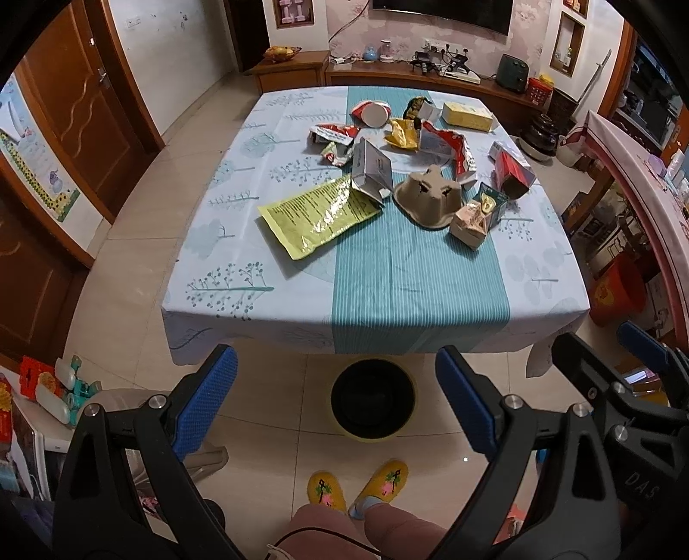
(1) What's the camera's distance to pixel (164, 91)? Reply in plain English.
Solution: Approximately 169.1 centimetres.
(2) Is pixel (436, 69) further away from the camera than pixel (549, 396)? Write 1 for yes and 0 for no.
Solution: 1
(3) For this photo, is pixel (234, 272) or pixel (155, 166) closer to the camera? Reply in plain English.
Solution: Pixel (234, 272), it seems.
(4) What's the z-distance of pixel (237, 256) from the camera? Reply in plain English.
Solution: Maybe 34.8 centimetres.
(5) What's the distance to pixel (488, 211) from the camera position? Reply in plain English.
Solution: 33.7 centimetres from the camera.
